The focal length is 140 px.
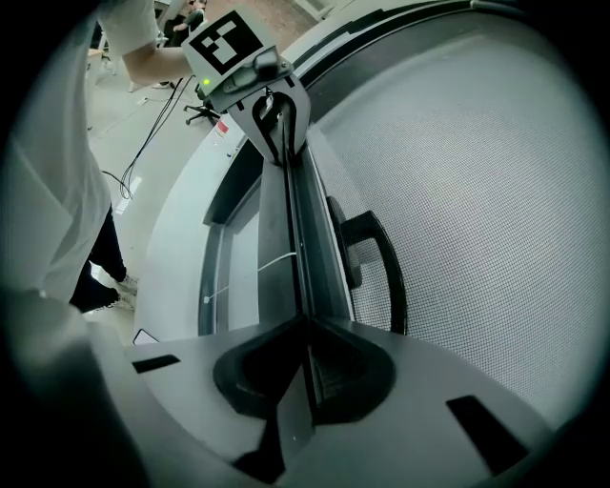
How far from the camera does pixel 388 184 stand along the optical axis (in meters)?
0.17

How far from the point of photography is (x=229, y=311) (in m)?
0.50

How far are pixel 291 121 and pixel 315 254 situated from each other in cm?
18.2

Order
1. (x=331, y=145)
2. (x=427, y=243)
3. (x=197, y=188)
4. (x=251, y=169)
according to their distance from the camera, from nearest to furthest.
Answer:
(x=427, y=243), (x=331, y=145), (x=251, y=169), (x=197, y=188)

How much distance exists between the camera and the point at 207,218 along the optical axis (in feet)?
2.15

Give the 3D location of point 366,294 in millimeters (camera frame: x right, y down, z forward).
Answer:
(69, 58, 154)

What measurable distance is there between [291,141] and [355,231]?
15.0 centimetres

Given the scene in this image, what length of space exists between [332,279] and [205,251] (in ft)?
2.43

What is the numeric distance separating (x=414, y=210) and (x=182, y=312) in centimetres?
83.8

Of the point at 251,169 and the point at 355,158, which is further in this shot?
the point at 251,169

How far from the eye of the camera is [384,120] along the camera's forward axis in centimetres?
19.1

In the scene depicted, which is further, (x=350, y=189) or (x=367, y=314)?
(x=350, y=189)

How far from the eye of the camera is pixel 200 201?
0.69 meters

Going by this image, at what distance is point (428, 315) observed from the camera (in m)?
0.12

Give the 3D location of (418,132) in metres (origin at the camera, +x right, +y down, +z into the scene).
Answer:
(0.166, -0.164, 0.148)

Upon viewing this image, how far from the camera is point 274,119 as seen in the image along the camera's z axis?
13.62 inches

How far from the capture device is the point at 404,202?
15.4 centimetres

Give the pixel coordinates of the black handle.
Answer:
(389, 256)
